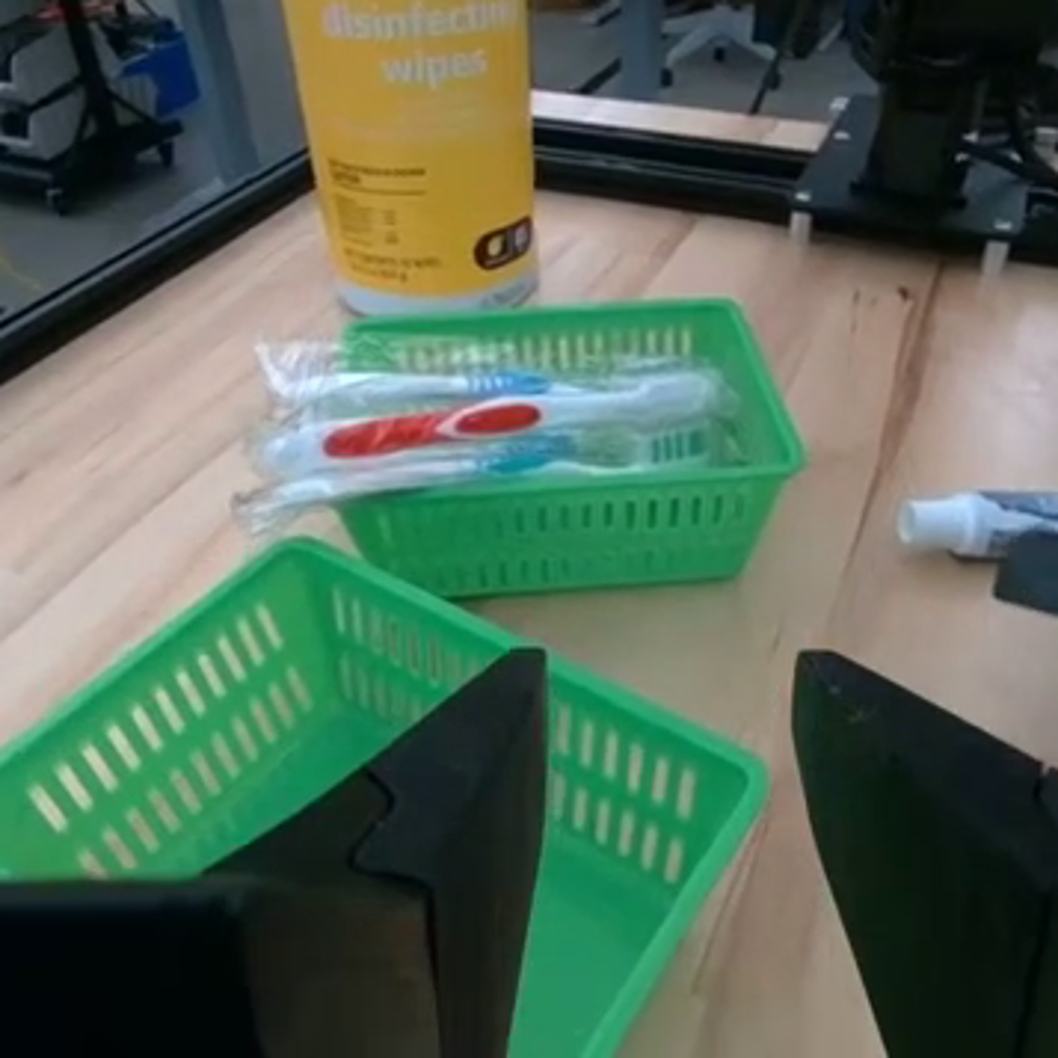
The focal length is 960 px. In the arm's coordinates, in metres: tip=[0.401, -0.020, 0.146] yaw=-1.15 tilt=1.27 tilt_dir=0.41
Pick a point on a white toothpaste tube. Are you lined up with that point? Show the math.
White toothpaste tube: pixel (973, 523)
Where the gripper would land if lowered straight down: below the image
Error right in the image ≈ 0.127 m
Error up in the image ≈ 0.193 m
Image right, in the arm's axes = (cos(yaw), sin(yaw)) = (cos(-1.15), sin(-1.15)) = (0.408, -0.913)
Image up, in the arm's axes = (-sin(yaw), cos(yaw)) = (0.913, 0.408)
Move = error right * image right + error up * image up = 0.127 * (0.408, -0.913) + 0.193 * (0.913, 0.408) = (0.228, -0.037) m
New position = tip + move = (0.401, -0.020) + (0.228, -0.037) = (0.629, -0.057) m
Distance to move = sqrt(0.228^2 + (-0.037)^2) = 0.231 m
Lined up (within 0.02 m)? 0.231 >= 0.02, so no
